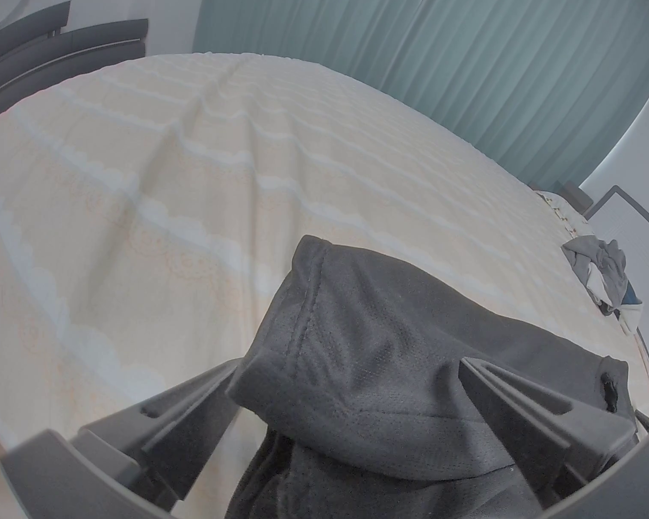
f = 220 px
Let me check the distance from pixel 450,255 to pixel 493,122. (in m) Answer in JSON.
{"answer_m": 1.54}
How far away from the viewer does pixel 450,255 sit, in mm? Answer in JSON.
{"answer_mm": 187}
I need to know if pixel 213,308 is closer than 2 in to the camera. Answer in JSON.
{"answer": false}
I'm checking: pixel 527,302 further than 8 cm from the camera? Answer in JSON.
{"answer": true}
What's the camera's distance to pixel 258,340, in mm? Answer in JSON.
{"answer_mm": 94}
